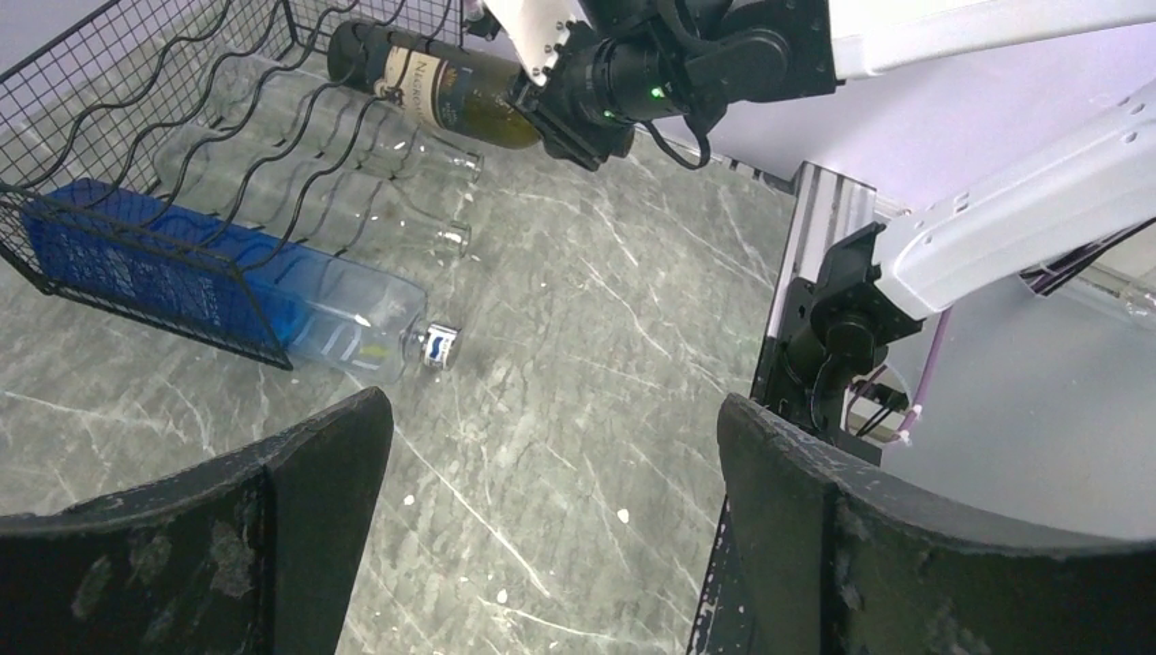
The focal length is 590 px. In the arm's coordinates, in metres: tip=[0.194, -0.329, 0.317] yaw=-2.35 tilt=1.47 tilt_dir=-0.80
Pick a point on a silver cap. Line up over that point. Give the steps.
Silver cap: at (439, 340)
Spot straight below the gripper: (481, 598)
Offset right in the picture: about -0.049 m
Offset up in the picture: about 0.158 m
Picture right, in the arm's axes = (cos(yaw), sin(yaw)) = (cos(-2.35), sin(-2.35)) = (-0.703, -0.711)
Picture up, in the arm's axes = (-sin(yaw), cos(yaw)) = (0.711, -0.703)
Move = offset right * picture right + offset up * picture up = -0.049 * (-0.703, -0.711) + 0.158 * (0.711, -0.703) = (0.147, -0.076) m
Target = tip + move = (0.194, -0.329) + (0.147, -0.076) = (0.341, -0.405) m
Distance to move = sqrt(0.147^2 + (-0.076)^2) = 0.165 m
Lined up to begin with (within 0.02 m)? 0.165 >= 0.02, so no
